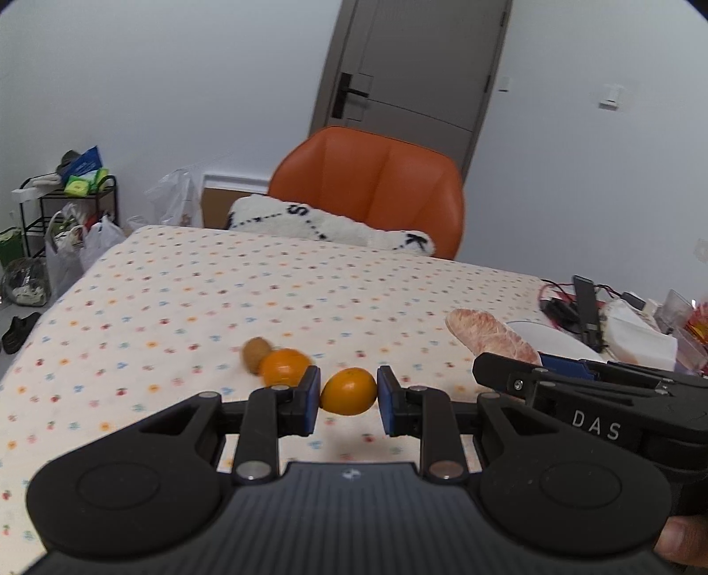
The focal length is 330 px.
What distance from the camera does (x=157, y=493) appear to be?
1.80 inches

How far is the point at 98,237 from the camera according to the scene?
3.410ft

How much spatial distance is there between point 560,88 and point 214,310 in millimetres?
1497

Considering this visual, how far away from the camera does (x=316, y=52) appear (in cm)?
124.6

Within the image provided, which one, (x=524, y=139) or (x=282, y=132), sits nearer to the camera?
(x=524, y=139)

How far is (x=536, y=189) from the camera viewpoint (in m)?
1.17

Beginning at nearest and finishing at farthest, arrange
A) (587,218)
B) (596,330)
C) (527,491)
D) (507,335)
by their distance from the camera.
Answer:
(527,491), (507,335), (596,330), (587,218)

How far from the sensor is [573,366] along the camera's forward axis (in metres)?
0.17

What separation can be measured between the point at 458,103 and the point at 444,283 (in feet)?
4.88

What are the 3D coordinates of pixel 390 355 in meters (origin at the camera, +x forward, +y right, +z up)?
(0.294, 0.035, -0.054)

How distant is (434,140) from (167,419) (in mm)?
1791

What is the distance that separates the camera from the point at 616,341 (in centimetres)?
37.6

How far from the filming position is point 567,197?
1.01 meters

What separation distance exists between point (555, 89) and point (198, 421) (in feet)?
5.18

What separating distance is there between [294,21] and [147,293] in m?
1.55

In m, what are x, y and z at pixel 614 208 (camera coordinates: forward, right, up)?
(0.801, 0.865, 0.287)

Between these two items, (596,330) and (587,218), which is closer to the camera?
(596,330)

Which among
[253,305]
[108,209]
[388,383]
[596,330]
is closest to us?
[388,383]

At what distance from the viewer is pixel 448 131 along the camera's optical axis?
5.088 feet

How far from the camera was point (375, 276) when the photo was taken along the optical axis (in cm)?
42.1

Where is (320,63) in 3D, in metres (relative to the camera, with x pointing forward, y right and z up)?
(1.281, -0.148, 1.104)

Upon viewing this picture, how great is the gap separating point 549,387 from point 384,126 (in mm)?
1649
